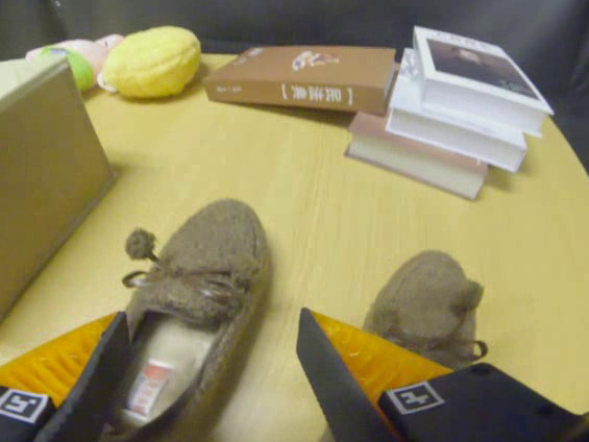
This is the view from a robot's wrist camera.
<question>Compute the depth of point (x=91, y=198) in camera coordinates. Answer in centimeters. No need to be exact.</question>
<answer>~32 cm</answer>
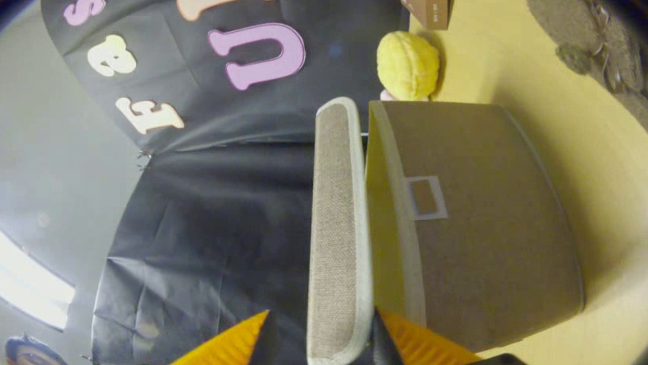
<question>Compute the depth of point (x=237, y=209) in camera coordinates. Answer in centimeters. No need to be exact.</question>
<answer>~99 cm</answer>
